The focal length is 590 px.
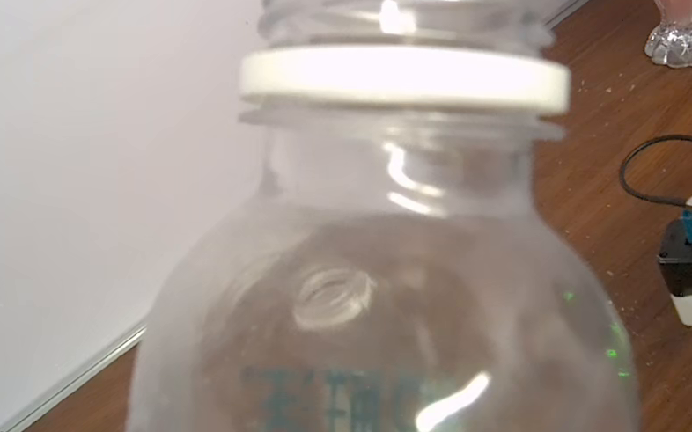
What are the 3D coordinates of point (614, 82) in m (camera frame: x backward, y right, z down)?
(-0.648, 0.289, -0.136)

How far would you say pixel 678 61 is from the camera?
2.025ft

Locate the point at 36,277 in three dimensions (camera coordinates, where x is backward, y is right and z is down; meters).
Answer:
(-0.578, -0.308, 0.057)

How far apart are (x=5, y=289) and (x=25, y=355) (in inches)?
2.97

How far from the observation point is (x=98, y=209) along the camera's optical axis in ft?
1.915

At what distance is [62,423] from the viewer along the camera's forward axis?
1.857 ft

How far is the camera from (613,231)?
499mm

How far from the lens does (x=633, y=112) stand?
23.68 inches

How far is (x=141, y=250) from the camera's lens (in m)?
0.625

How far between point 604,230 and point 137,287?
0.464 meters

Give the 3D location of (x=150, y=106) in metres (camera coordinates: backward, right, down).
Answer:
(-0.572, -0.195, -0.100)

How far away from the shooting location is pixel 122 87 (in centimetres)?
55.1

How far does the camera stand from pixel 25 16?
0.485 metres

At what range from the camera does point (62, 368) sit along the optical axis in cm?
62.7
